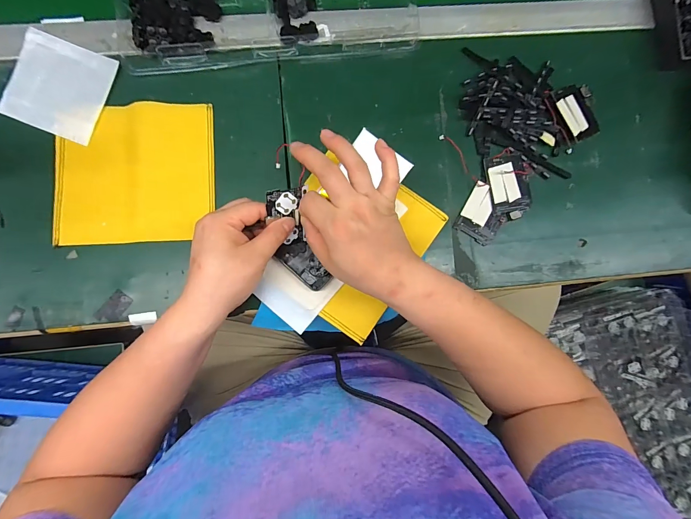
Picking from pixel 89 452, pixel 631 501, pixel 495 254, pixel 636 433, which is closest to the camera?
pixel 631 501

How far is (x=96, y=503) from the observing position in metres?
0.269

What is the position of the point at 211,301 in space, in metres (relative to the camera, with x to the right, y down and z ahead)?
(-0.113, 0.035, 0.270)

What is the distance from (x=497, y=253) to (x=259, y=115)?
1.021 feet

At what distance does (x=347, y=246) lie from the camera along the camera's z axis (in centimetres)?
27.2

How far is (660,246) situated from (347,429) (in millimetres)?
418

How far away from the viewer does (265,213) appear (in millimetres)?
301

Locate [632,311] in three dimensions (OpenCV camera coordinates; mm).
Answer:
(547, 100, 613)

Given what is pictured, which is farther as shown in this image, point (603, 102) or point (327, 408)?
point (603, 102)

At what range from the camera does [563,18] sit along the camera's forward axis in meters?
0.404

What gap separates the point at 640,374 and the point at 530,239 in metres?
0.466

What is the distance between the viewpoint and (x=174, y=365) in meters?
0.277

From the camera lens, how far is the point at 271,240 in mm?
297

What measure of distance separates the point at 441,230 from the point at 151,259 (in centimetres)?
32.1

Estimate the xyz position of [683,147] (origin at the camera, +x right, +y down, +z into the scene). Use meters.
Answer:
(0.422, -0.140, 0.401)

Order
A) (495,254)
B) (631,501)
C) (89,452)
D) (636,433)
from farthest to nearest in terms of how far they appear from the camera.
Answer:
(636,433) → (495,254) → (89,452) → (631,501)

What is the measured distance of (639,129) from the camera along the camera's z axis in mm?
392

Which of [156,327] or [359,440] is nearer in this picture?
[359,440]

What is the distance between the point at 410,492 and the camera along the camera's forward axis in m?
0.206

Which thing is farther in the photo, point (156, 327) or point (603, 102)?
point (603, 102)

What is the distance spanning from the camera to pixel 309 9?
37.3 centimetres

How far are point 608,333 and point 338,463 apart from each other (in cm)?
62.5

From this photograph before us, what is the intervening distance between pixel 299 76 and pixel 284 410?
1.148 ft
